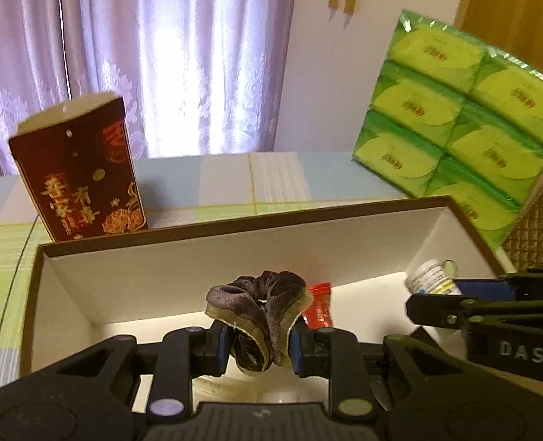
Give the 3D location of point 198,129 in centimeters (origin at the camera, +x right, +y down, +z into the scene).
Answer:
(-30.8, -38.8, 130.8)

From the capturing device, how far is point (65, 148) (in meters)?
0.211

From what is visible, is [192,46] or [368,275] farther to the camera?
[192,46]

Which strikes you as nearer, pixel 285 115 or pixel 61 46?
pixel 61 46

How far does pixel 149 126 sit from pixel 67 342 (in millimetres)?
1225

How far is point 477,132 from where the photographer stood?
0.346 m

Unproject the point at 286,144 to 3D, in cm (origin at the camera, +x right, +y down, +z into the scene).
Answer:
(6.0, -30.9, 128.4)

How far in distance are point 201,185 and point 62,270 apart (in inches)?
9.62

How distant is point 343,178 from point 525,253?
0.640 meters

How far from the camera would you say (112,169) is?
0.849ft

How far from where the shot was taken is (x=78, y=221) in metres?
0.267

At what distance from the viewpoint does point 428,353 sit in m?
0.080

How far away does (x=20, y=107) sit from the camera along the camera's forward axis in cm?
96.6

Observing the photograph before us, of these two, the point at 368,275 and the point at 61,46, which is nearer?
the point at 368,275

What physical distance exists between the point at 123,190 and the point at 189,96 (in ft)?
3.430

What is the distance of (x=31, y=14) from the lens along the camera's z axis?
72.0cm

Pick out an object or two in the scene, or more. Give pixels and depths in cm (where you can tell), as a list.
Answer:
- dark purple velvet scrunchie (259, 306): 13.8 cm
- pastel checked cloth (221, 177): 43.4 cm
- small red wrapped sachet (318, 306)

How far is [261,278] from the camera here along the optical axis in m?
0.151
